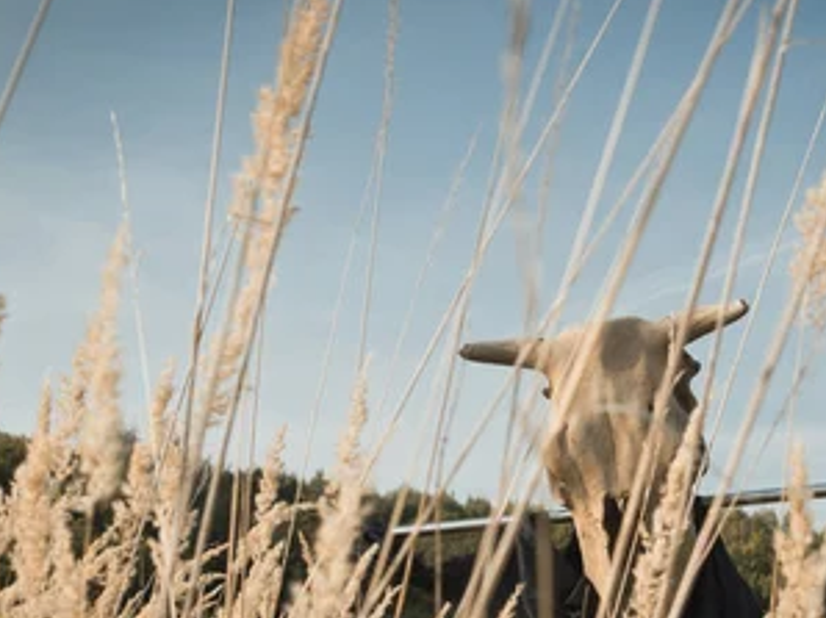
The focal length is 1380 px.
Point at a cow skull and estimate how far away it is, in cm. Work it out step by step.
Location: (613, 417)
Opposite edges: (600, 597), (636, 320)
Span in pixels = sqrt((636 - 600)**2 + (597 - 320)**2) = 279 px
Real span ~ 50.0 cm
Depth = focal length * real span / span in pixels = 1380 * 50.0 / 279 = 247.3 cm
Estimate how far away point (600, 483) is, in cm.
246.8
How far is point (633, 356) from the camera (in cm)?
256.5
